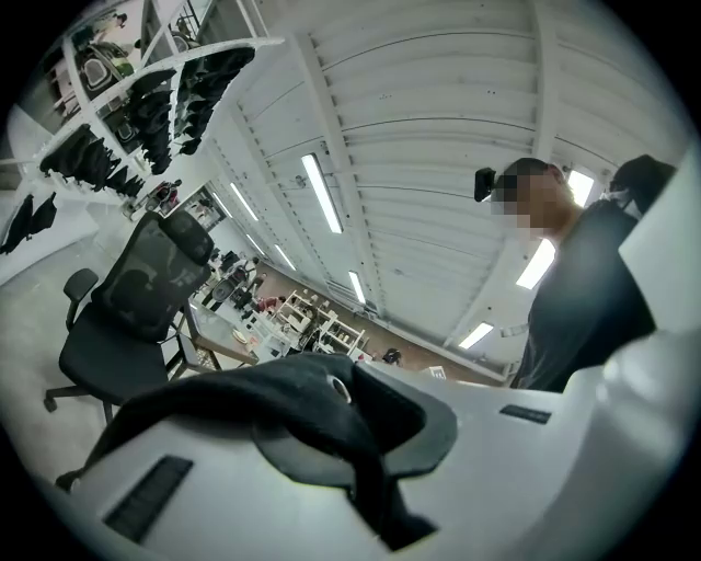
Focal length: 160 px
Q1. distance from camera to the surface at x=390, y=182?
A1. 1.83 metres.

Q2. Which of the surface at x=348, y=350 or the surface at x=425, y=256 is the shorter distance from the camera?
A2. The surface at x=425, y=256.

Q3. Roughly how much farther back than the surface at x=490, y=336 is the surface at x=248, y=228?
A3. 2.66 metres.

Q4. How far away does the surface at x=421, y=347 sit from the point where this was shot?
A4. 4.23 metres.

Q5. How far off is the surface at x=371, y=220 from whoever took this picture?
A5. 2.55 metres.

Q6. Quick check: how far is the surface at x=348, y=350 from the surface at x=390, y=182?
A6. 3.91 metres.

